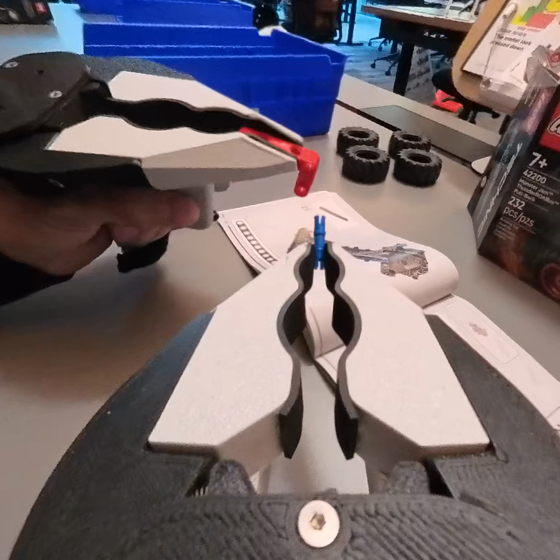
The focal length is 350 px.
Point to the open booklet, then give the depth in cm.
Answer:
(393, 262), 24.7 cm

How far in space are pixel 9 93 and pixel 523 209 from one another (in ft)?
1.066

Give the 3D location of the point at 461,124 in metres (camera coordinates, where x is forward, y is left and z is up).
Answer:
(0.585, -0.326, 0.275)

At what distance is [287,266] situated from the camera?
115 mm

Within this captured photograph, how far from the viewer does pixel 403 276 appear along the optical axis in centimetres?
23.6

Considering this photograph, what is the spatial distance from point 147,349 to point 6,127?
0.128 metres

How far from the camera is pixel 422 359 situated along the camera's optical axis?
7.7cm

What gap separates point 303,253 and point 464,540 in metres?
0.090

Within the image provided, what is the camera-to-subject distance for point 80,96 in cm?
18.2

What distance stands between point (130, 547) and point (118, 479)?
14 millimetres

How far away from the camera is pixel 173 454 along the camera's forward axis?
65 millimetres

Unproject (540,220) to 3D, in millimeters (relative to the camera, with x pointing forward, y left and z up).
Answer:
(246, -201, 45)

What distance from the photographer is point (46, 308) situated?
9.85 inches

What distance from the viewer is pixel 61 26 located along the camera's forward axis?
108.2cm

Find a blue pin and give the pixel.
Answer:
[320,239]

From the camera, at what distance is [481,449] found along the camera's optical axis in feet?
0.196
